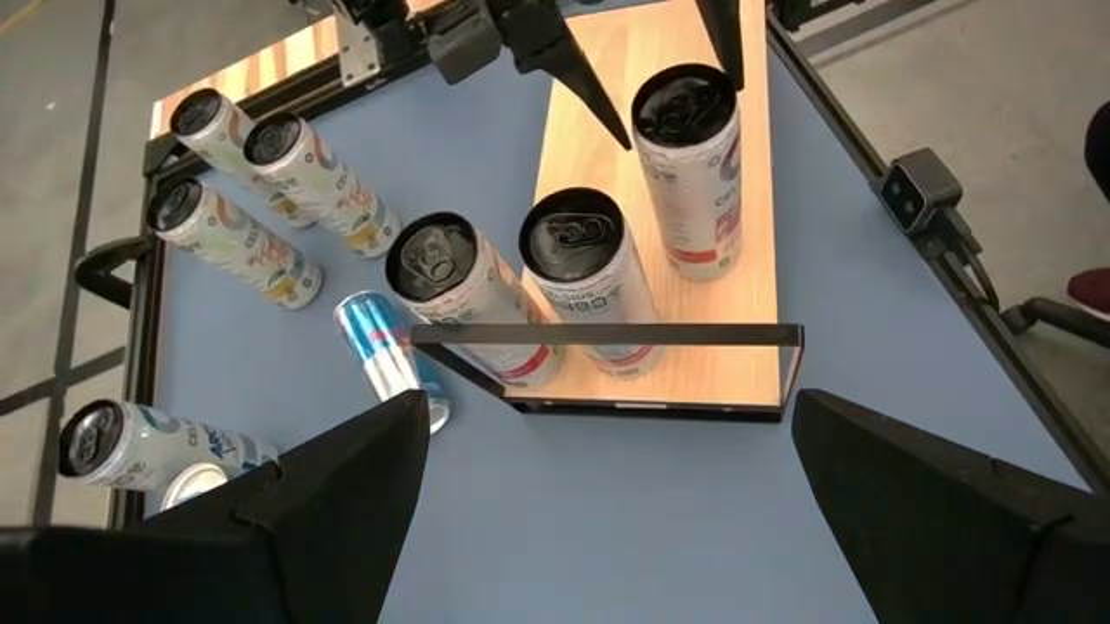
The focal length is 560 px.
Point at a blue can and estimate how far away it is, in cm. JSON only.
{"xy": [399, 371], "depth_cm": 45.2}
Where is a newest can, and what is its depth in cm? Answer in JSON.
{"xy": [287, 153], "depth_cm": 43.5}
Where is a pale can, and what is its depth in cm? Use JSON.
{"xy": [448, 274], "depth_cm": 29.0}
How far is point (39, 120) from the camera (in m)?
2.336
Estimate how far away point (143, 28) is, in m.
2.429
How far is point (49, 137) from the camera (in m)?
2.255
